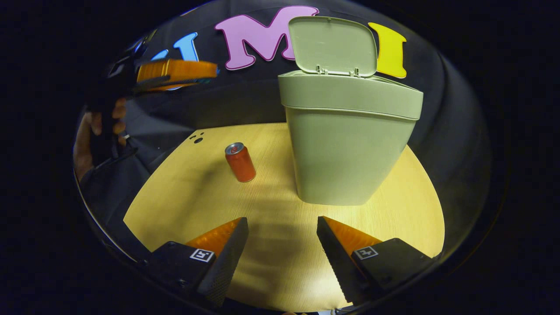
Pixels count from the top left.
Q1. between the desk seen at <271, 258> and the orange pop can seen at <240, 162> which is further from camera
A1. My answer is the orange pop can.

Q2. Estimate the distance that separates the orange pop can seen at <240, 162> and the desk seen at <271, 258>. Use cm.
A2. They're about 26.5 centimeters apart.

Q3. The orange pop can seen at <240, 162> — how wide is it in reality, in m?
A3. 0.060 meters wide.

